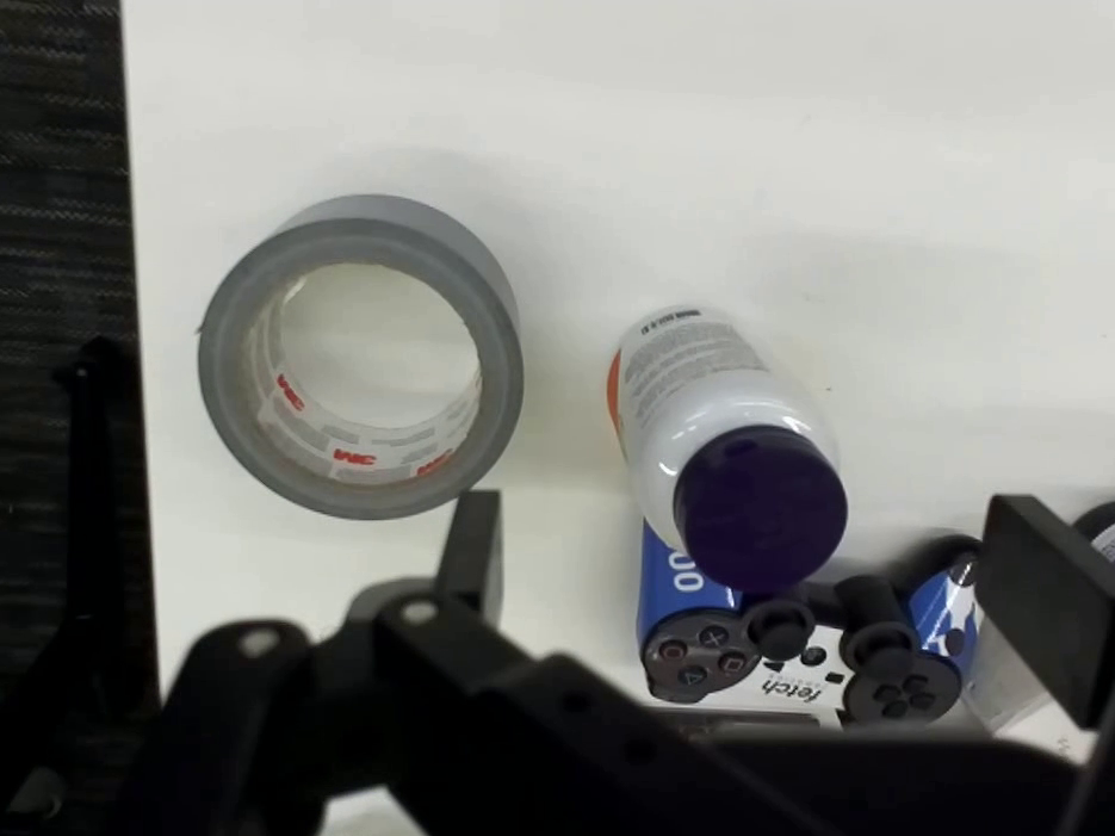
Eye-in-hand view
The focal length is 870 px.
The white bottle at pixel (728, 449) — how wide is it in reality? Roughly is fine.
approximately 0.06 m
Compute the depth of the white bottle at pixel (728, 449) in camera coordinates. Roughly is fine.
approximately 0.24 m
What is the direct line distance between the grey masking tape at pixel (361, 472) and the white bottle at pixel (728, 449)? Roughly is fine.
approximately 0.14 m
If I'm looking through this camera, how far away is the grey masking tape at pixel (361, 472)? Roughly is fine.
approximately 0.31 m
